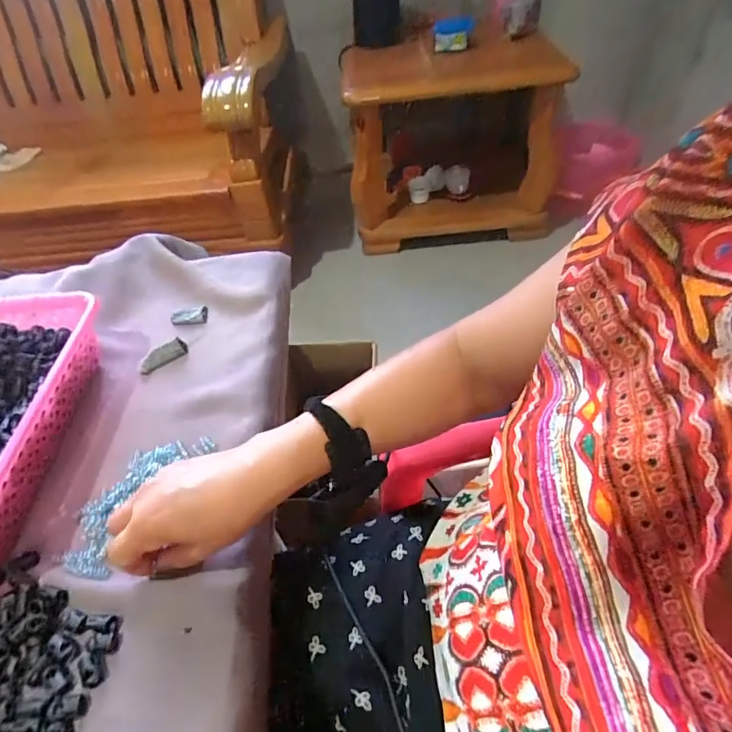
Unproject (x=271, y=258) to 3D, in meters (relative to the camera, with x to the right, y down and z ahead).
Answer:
(-0.137, -0.156, 0.687)

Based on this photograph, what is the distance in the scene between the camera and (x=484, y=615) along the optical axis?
0.297 metres

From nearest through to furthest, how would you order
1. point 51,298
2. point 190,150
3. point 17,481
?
1. point 17,481
2. point 51,298
3. point 190,150

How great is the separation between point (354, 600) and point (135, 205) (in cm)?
125.1

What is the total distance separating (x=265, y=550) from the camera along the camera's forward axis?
391 millimetres

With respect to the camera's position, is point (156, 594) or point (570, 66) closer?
point (156, 594)

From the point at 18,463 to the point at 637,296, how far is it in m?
0.486

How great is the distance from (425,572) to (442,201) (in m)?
1.442

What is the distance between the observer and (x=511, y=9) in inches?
50.28

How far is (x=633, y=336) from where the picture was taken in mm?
245

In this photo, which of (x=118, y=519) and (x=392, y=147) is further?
(x=392, y=147)

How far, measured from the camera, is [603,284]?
25.5cm

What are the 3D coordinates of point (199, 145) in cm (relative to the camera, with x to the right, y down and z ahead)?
(-55.4, -73.3, 157.5)

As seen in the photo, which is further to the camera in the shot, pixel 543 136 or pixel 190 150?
pixel 190 150

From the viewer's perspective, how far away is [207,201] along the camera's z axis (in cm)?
131.8

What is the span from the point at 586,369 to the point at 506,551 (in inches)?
4.44

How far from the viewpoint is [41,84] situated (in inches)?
69.35

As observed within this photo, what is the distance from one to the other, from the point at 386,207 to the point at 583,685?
1728mm

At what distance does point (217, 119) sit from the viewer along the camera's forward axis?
119.8cm

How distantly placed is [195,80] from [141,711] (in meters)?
2.416

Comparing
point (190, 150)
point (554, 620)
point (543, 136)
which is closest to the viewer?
point (554, 620)

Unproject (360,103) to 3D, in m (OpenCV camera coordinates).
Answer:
(-0.015, -0.694, 1.256)

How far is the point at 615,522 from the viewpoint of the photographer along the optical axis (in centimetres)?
22.3
